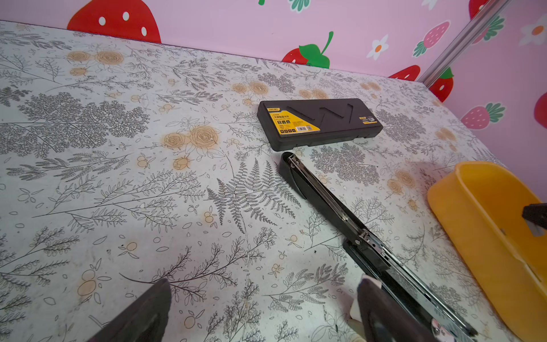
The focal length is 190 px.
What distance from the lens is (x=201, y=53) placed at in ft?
1.325

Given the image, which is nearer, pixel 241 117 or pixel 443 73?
pixel 241 117

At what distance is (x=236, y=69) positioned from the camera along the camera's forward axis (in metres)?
0.406

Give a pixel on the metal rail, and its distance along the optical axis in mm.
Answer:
(325,194), 257 mm

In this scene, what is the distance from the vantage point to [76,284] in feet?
0.553

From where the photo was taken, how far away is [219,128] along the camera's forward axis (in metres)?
0.306

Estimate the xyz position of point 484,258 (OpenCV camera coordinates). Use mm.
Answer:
(300, 101, 262)

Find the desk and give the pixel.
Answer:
[118, 177]

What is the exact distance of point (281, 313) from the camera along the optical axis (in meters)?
0.197

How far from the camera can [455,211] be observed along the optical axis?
29.0 cm

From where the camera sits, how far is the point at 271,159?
0.987ft

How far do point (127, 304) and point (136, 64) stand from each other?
1.152 ft

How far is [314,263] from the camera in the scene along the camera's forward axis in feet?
0.761

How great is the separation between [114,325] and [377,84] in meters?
0.684

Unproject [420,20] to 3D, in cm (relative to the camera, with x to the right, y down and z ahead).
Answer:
(42.3, -40.5, 52.3)

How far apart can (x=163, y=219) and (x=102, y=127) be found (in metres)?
0.154

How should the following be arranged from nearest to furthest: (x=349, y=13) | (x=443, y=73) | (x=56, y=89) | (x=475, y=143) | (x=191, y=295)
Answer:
(x=191, y=295), (x=56, y=89), (x=349, y=13), (x=475, y=143), (x=443, y=73)

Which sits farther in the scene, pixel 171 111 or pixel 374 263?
pixel 171 111

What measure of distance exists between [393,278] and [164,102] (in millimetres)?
393
